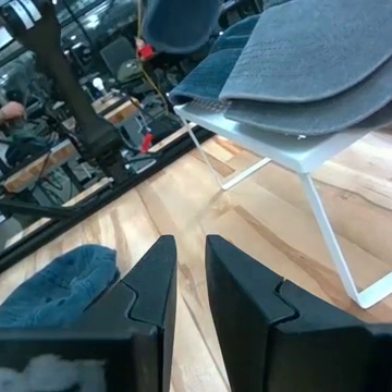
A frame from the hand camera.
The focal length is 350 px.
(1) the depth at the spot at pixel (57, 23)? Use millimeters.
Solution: 585 mm.
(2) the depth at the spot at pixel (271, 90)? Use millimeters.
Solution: 221 mm.
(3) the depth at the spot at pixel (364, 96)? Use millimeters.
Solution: 206 mm.
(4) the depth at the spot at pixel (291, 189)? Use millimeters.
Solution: 494 mm.
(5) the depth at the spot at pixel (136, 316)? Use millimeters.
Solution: 60 mm.
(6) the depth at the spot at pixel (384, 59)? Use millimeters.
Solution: 200 mm.
